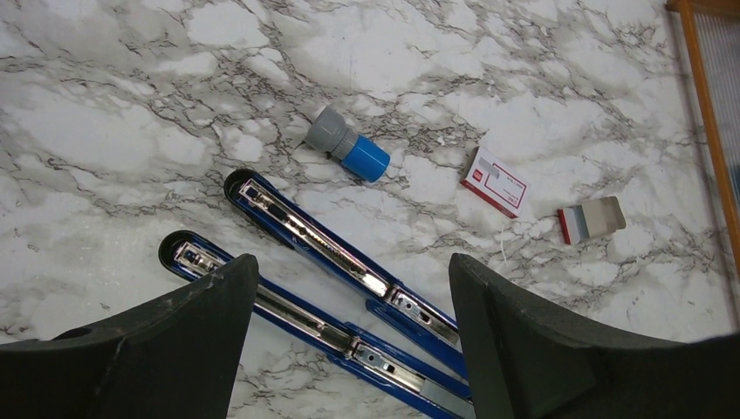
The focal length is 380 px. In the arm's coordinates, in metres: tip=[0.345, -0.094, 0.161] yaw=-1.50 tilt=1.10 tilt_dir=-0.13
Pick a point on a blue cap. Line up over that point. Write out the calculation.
Blue cap: pixel (366, 161)
Spot straight below the gripper: (288, 274)
Gap right in the image ~ 0.051 m
Gap up in the image ~ 0.087 m
Image right, in the arm's axes = (cos(yaw), sin(yaw)) = (cos(-1.50), sin(-1.50)) = (0.071, -0.997)
Image up, in the arm's axes = (-sin(yaw), cos(yaw)) = (0.997, 0.071)
Move = gap right * image right + gap up * image up = 0.051 * (0.071, -0.997) + 0.087 * (0.997, 0.071) = (0.090, -0.045) m
New position = tip + move = (0.345, -0.094) + (0.090, -0.045) = (0.435, -0.139) m
Length of the move = sqrt(0.090**2 + (-0.045)**2) = 0.101 m
Lined up before moving (within 0.02 m)? 0.101 >= 0.02, so no
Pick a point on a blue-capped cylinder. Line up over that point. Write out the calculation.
Blue-capped cylinder: pixel (332, 137)
Spot straight below the gripper: (288, 274)
Gap right in the image ~ 0.023 m
Gap up in the image ~ 0.101 m
Image right, in the arm's axes = (cos(yaw), sin(yaw)) = (cos(-1.50), sin(-1.50)) = (0.071, -0.997)
Image up, in the arm's axes = (-sin(yaw), cos(yaw)) = (0.997, 0.071)
Move = gap right * image right + gap up * image up = 0.023 * (0.071, -0.997) + 0.101 * (0.997, 0.071) = (0.102, -0.016) m
New position = tip + move = (0.345, -0.094) + (0.102, -0.016) = (0.447, -0.110) m
Length of the move = sqrt(0.102**2 + (-0.016)**2) = 0.103 m
Lined up before moving (within 0.02 m)? 0.103 >= 0.02, so no
